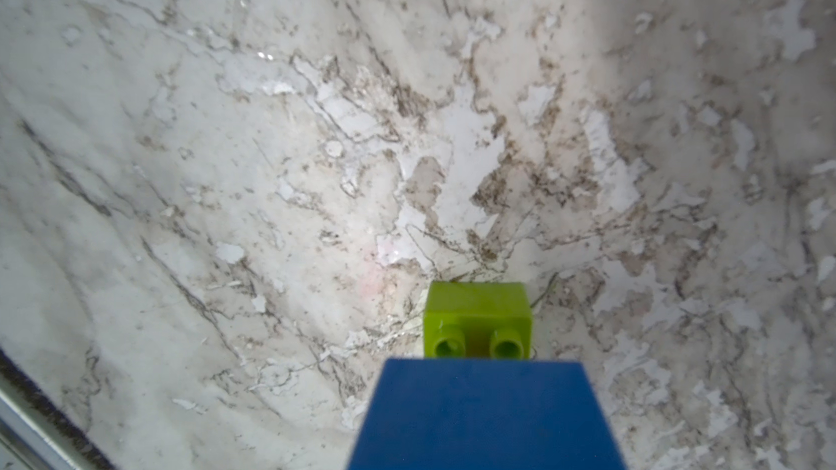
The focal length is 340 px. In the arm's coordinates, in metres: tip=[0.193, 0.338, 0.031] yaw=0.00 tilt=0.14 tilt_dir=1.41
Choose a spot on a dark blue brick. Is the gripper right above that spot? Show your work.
Dark blue brick: pixel (486, 450)
Where the gripper would land: (467, 360)
Gap right in the image ≈ 0.002 m
Gap up in the image ≈ 0.028 m, after correcting for the viewing angle (in raw pixels, the point is below the landing spot)
Image right, in the arm's axes = (cos(yaw), sin(yaw)) = (cos(0.00), sin(0.00)) = (1.000, 0.000)
Image up, in the arm's axes = (-sin(yaw), cos(yaw)) = (0.000, 1.000)
Move = gap right × image right + gap up × image up = 0.002 × (1.000, 0.000) + 0.028 × (0.000, 1.000) = (0.002, 0.028) m
Target = tip + move = (0.193, 0.338) + (0.002, 0.028) = (0.195, 0.366) m
Distance to move = √(0.002² + 0.028²) = 0.028 m
Lined up (within 0.02 m)? 0.028 ≥ 0.02, so no
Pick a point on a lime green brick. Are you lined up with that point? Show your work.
Lime green brick: pixel (477, 313)
Where the gripper would land: (467, 360)
Gap right in the image ≈ 0.003 m
Gap up in the image ≈ 0.029 m
Image right, in the arm's axes = (cos(yaw), sin(yaw)) = (cos(0.00), sin(0.00)) = (1.000, 0.000)
Image up, in the arm's axes = (-sin(yaw), cos(yaw)) = (0.000, 1.000)
Move = gap right × image right + gap up × image up = 0.003 × (1.000, 0.000) + 0.029 × (0.000, 1.000) = (0.003, 0.029) m
Target = tip + move = (0.193, 0.338) + (0.003, 0.029) = (0.196, 0.367) m
Distance to move = √(0.003² + 0.029²) = 0.029 m
Lined up (within 0.02 m)? 0.029 ≥ 0.02, so no
